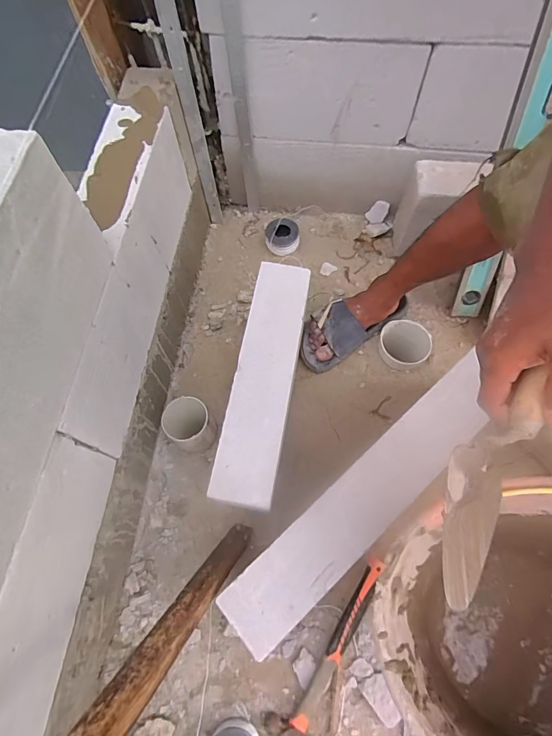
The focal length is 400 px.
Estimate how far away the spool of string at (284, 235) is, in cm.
104.4
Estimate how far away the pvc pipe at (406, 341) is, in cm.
93.2
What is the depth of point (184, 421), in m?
0.777
